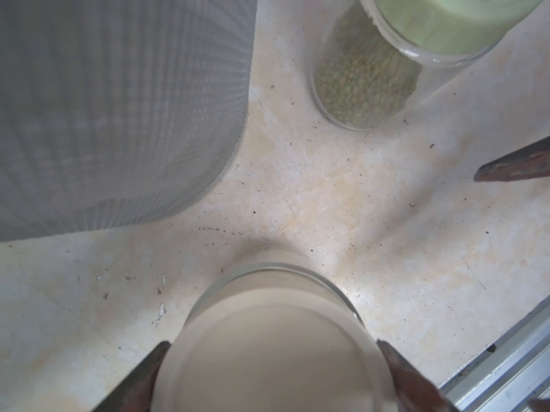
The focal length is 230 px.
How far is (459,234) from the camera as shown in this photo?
0.680ft

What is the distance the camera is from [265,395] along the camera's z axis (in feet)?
0.250

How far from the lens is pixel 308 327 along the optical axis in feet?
0.250

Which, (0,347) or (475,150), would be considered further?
(475,150)

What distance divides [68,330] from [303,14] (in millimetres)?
297

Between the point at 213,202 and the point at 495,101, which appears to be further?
the point at 495,101

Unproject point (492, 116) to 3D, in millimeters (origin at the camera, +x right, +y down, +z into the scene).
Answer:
(192, -75, 216)

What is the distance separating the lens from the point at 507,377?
8.15 inches

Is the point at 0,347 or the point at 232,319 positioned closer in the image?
the point at 232,319

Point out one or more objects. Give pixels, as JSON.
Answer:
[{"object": "blurred beige lid", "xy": [271, 356]}]

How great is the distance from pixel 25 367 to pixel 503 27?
33.0 cm

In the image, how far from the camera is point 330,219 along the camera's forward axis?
0.632 ft

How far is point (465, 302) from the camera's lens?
0.675 feet

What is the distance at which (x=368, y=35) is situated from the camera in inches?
4.55

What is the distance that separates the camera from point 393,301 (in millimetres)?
197

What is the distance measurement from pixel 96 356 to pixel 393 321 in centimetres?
24.0

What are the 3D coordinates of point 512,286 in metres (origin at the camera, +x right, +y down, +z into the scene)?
(0.215, 0.069, 0.212)

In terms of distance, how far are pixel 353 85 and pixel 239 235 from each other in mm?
124
